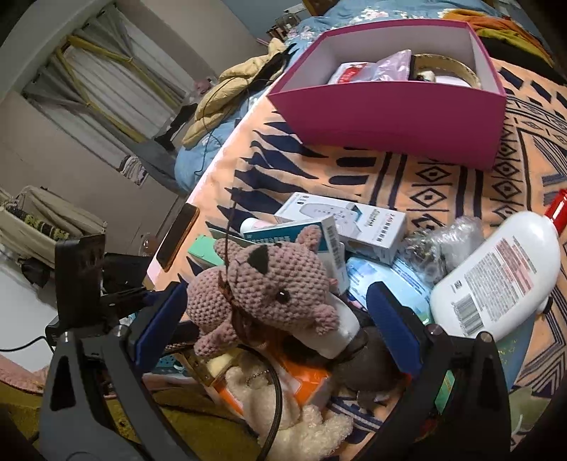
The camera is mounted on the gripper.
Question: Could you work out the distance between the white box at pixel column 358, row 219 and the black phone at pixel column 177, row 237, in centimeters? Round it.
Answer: around 36 centimeters

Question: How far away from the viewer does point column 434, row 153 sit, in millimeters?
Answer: around 190 millimeters

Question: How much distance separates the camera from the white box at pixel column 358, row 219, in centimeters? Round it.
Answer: around 19 centimeters

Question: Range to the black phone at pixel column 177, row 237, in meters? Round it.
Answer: around 0.42 meters

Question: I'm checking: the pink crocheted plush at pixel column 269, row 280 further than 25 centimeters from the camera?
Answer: no

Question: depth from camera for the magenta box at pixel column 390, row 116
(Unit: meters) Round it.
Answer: around 0.19 meters

